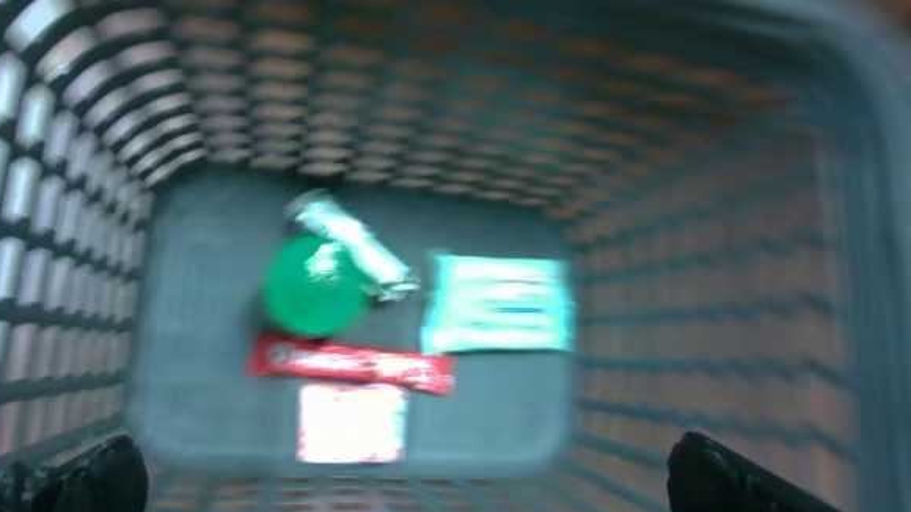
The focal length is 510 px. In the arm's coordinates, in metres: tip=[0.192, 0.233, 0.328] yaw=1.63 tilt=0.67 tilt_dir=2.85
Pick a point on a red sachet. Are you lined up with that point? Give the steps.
Red sachet: pixel (288, 355)
Spot straight below the gripper: (300, 393)
Gap right in the picture ≈ -0.010 m
Gap up in the picture ≈ 0.028 m
Picture right, in the arm's axes = (cos(yaw), sin(yaw)) = (cos(1.63), sin(1.63)) = (-0.059, 0.998)
Picture up, in the arm's axes = (-sin(yaw), cos(yaw)) = (-0.998, -0.059)
Move = gap right × picture right + gap up × picture up = -0.010 × (-0.059, 0.998) + 0.028 × (-0.998, -0.059) = (-0.027, -0.012) m
Target = tip + move = (0.192, 0.233) + (-0.027, -0.012) = (0.165, 0.221) m
Length of the move = √((-0.027)² + (-0.012)²) = 0.030 m
Lined up (within 0.02 m)? 0.030 ≥ 0.02, so no
